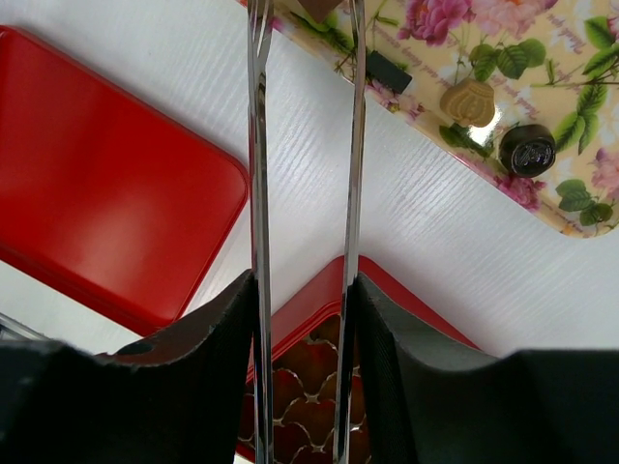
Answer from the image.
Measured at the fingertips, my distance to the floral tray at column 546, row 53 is 0.171 m.
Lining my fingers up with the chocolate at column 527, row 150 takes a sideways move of 0.120 m right.
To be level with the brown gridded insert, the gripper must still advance 0.015 m.
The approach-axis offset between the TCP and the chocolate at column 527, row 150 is 0.084 m.
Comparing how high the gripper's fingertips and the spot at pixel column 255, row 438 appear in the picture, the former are higher.
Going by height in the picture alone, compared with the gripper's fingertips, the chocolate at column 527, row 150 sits higher.
